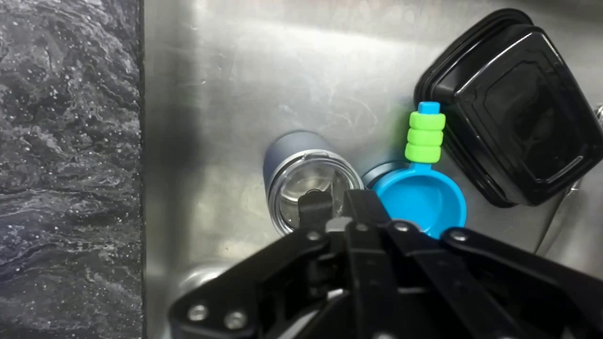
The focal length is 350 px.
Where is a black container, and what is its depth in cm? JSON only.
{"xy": [523, 113], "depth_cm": 36.8}
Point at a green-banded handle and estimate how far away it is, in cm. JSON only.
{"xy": [425, 137], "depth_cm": 36.9}
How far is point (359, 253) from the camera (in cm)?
10.4
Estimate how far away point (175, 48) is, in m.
0.353
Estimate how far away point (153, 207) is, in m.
0.401
